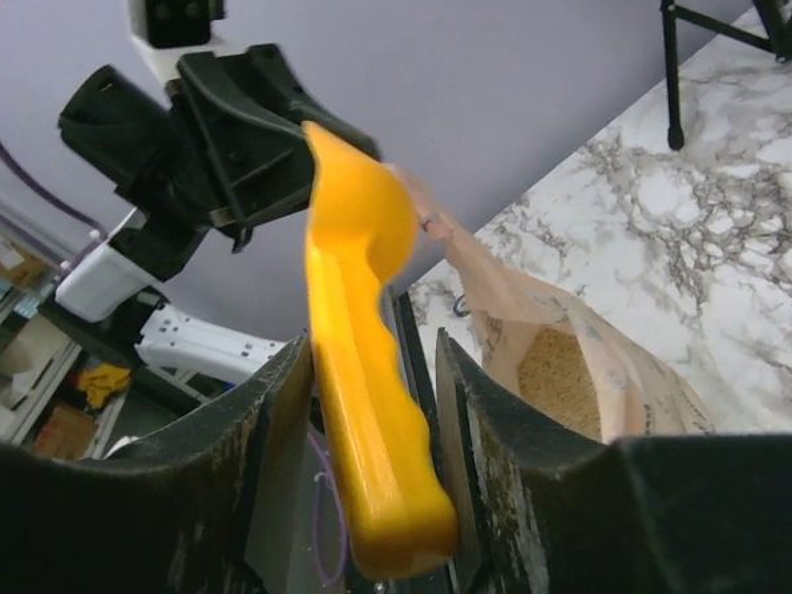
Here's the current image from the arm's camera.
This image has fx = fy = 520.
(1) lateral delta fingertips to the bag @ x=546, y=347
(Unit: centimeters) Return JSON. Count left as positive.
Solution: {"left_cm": -14.1}
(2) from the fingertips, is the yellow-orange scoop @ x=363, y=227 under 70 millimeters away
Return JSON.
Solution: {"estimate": true}
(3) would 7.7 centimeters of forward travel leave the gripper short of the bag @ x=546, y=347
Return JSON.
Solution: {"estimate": true}
